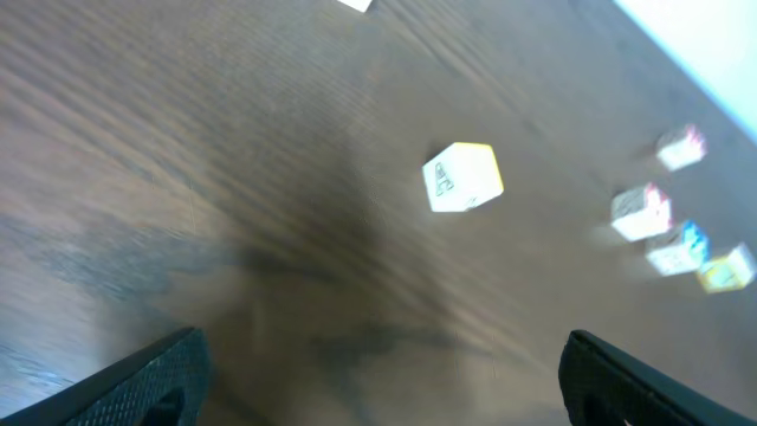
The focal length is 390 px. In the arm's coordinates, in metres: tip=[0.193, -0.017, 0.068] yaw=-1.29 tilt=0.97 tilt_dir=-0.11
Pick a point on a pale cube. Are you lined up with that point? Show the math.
Pale cube: pixel (726, 273)
Spot straight below the gripper: (283, 362)
Gap right in the picture ≈ 0.397 m
Gap up in the picture ≈ 0.087 m
Picture right, in the arm's axes = (cos(yaw), sin(yaw)) = (cos(-1.29), sin(-1.29)) = (0.277, -0.961)
Picture up, in the arm's axes = (-sin(yaw), cos(yaw)) = (0.961, 0.277)
Move = gap right × picture right + gap up × picture up = 0.397 × (0.277, -0.961) + 0.087 × (0.961, 0.277) = (0.194, -0.357) m
Goal = tip + move = (0.193, -0.017) + (0.194, -0.357) = (0.387, -0.374) m
Distance to move = √(0.194² + (-0.357)²) = 0.406 m
Lined up (within 0.02 m)? 0.406 ≥ 0.02, so no
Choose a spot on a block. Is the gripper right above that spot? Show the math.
Block: pixel (461, 173)
Spot straight below the gripper: (283, 362)
Gap right in the picture ≈ 0.078 m
Gap up in the picture ≈ 0.097 m
Picture right, in the arm's axes = (cos(yaw), sin(yaw)) = (cos(-1.29), sin(-1.29)) = (0.277, -0.961)
Picture up, in the arm's axes = (-sin(yaw), cos(yaw)) = (0.961, 0.277)
Move = gap right × picture right + gap up × picture up = 0.078 × (0.277, -0.961) + 0.097 × (0.961, 0.277) = (0.115, -0.048) m
Goal = tip + move = (0.193, -0.017) + (0.115, -0.048) = (0.308, -0.065) m
Distance to move = √(0.115² + (-0.048)²) = 0.125 m
Lined up (within 0.02 m)? 0.125 ≥ 0.02, so no
